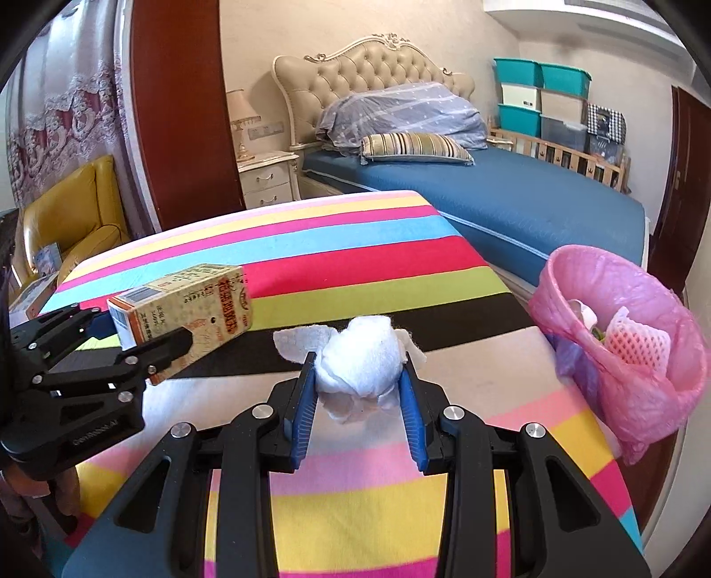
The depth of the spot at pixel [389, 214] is 37.5 cm.
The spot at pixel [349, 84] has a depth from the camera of 159.8 cm.
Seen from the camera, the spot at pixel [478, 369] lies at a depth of 17.0 cm.
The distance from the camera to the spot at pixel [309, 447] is 13.7 cm.
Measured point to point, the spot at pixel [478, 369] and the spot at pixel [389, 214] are 26.5 cm apart.
